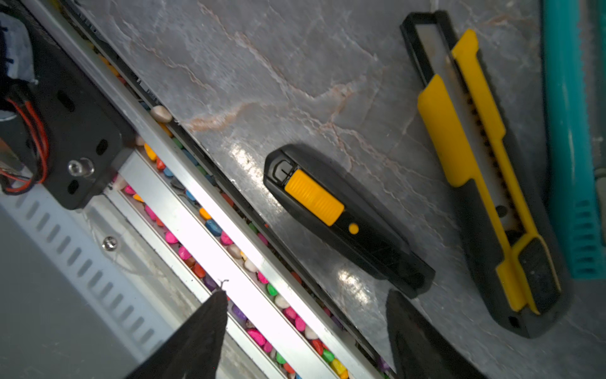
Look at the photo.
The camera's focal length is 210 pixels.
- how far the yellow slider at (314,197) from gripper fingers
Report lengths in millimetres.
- Around 48 mm, I'd say.
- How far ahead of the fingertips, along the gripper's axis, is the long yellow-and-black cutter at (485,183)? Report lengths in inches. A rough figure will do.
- The long yellow-and-black cutter at (485,183): 1 in.
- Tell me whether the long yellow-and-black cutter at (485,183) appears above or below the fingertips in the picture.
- The long yellow-and-black cutter at (485,183) appears above the fingertips in the picture.
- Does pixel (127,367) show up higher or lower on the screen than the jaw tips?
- Pixel (127,367) is lower in the shot.
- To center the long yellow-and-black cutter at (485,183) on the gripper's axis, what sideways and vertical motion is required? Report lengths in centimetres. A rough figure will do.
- Aligning the claw with the long yellow-and-black cutter at (485,183) in the gripper's frame takes 9 cm right and 4 cm up.
